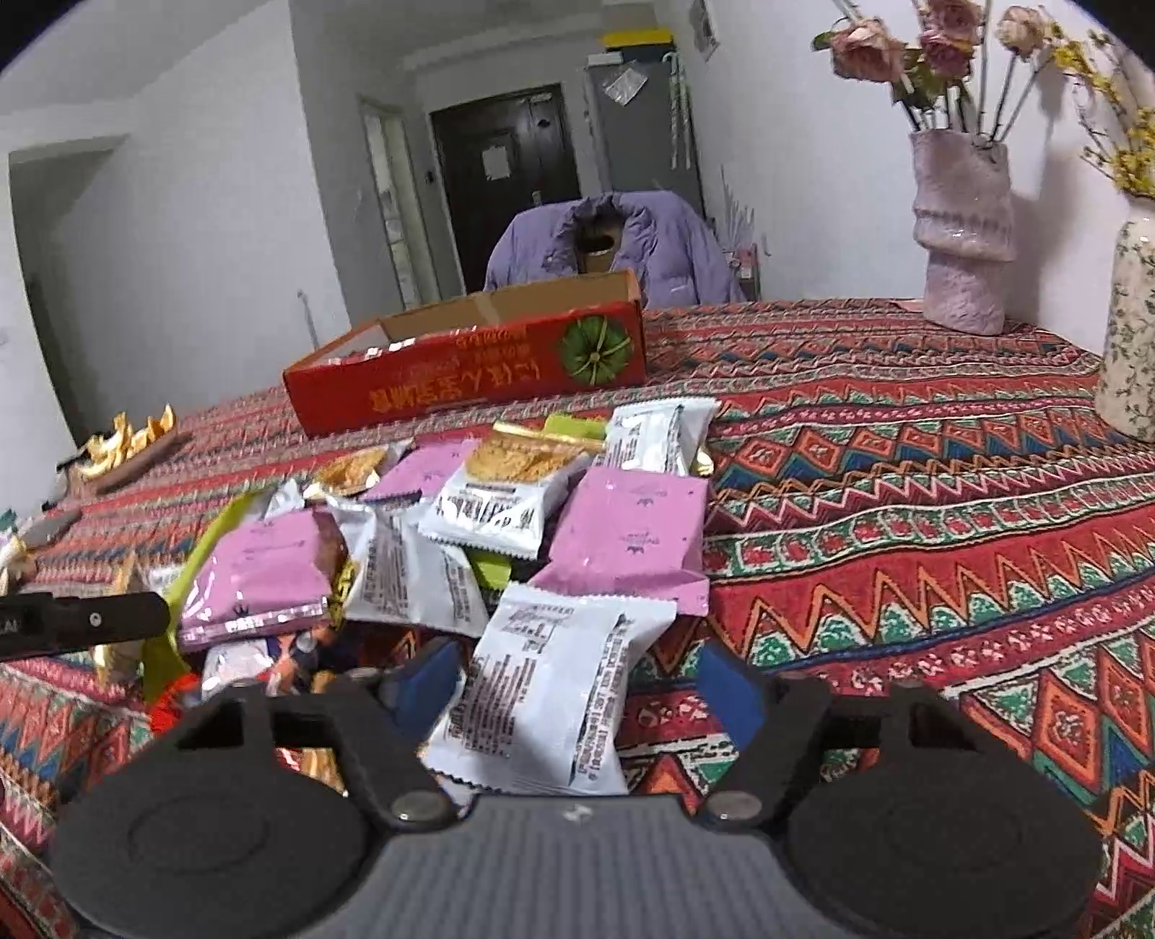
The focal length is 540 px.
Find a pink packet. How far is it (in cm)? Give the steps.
Pixel: (627, 536)
Edges: (559, 524), (702, 548)
Apparent size = sqrt((702 - 559)**2 + (548 - 524)**2) = 145 px
Physical size ~ 5.9 cm
Depth = focal length * physical size / apparent size = 540 * 5.9 / 145 = 22.0 cm
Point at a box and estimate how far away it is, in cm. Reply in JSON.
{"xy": [571, 334], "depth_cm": 40.2}
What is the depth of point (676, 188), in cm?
255.8
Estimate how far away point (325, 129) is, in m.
2.169
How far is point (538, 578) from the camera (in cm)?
21.1
